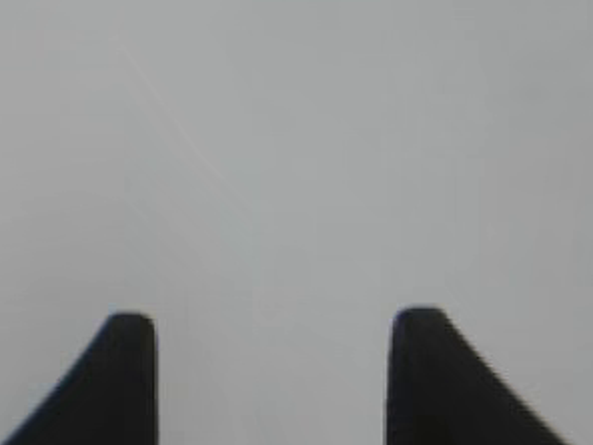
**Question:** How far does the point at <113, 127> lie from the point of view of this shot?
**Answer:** 491mm

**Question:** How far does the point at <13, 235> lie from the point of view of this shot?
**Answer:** 448mm

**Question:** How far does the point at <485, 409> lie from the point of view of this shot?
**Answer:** 97mm

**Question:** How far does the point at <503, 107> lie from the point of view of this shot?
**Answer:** 507mm

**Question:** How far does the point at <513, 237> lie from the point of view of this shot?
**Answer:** 456mm

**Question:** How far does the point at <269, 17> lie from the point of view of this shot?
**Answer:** 545mm

